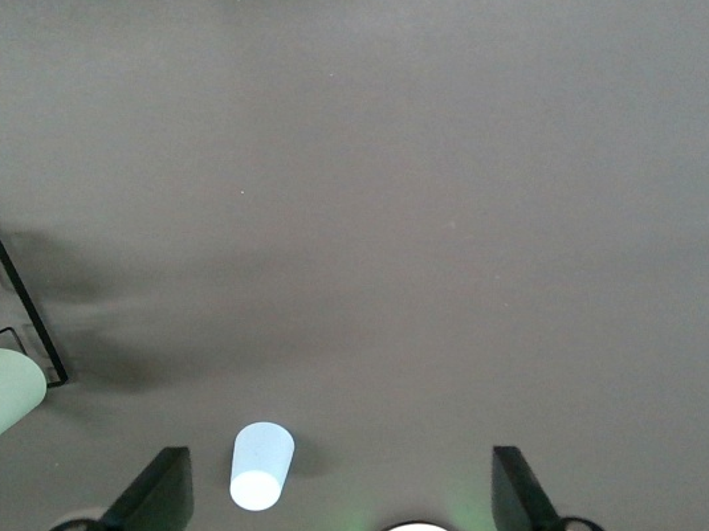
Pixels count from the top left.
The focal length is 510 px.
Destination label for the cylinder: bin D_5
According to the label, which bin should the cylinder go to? Bin D_5
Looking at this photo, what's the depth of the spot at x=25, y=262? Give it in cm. 56.9
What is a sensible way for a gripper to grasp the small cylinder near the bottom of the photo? Gently, around its curved sides
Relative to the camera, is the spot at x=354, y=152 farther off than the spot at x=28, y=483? no
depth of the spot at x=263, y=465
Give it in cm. 57.6
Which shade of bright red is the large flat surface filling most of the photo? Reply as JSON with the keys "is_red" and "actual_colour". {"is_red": false, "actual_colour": "grey"}
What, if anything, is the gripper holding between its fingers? Nothing
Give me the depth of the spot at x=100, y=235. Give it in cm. 56.1
